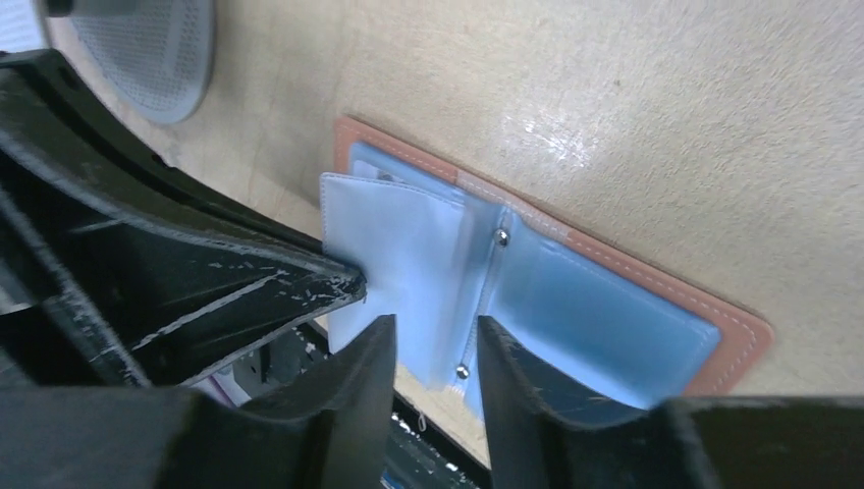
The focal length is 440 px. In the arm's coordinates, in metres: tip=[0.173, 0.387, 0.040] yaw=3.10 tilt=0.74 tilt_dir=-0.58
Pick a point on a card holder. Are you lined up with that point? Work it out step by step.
Card holder: pixel (451, 257)
Where the gripper would land if lowered straight down: (476, 297)
Gap right in the image ≈ -0.008 m
Gap up in the image ≈ 0.017 m
Image right, in the arm's axes = (cos(yaw), sin(yaw)) = (cos(3.10), sin(3.10)) = (-0.999, 0.042)
Image up, in the arm's axes = (-sin(yaw), cos(yaw)) = (-0.042, -0.999)
Move = gap right × image right + gap up × image up = -0.008 × (-0.999, 0.042) + 0.017 × (-0.042, -0.999) = (0.007, -0.017) m
New position = tip + move = (0.173, 0.387) + (0.007, -0.017) = (0.180, 0.370) m
Length of the move = √(0.007² + (-0.017)²) = 0.018 m
Lined up (within 0.02 m)? 0.018 < 0.02, so yes
